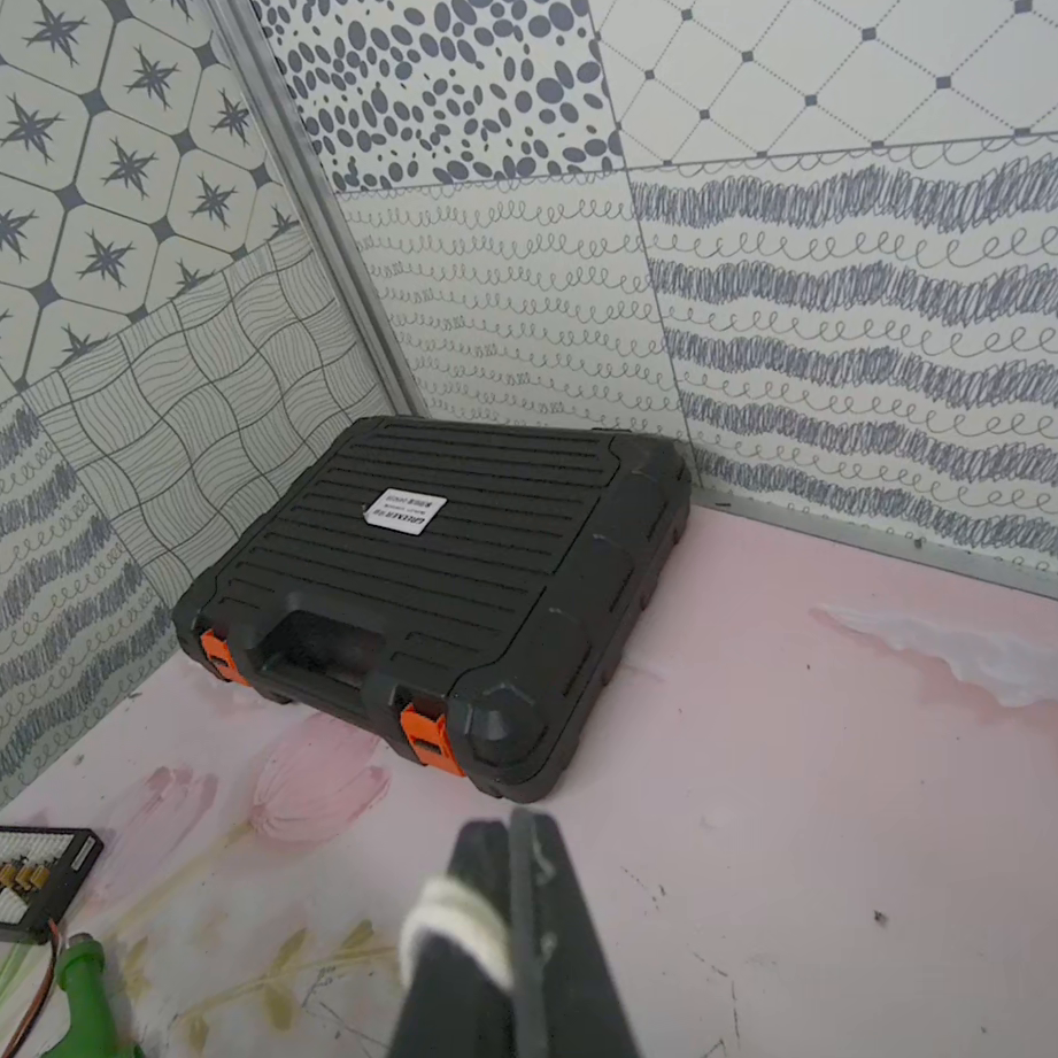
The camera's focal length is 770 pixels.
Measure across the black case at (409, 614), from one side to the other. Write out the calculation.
True size ≈ 27.1 cm
Edge pixels: (360, 727), (492, 426)
Apparent size = √((492 - 360)² + (727 - 426)²) = 329 px
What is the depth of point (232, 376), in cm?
80.1
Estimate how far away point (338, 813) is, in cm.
53.0
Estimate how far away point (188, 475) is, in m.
0.782
